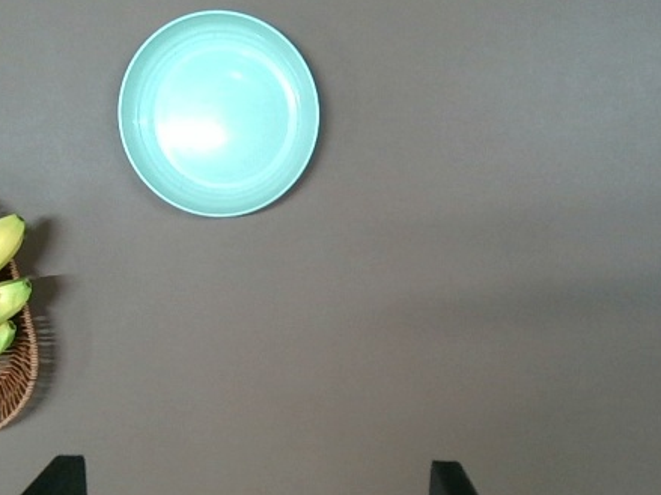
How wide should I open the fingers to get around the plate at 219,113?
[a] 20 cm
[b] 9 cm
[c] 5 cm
[a]
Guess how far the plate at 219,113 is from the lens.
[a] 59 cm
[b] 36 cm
[a]
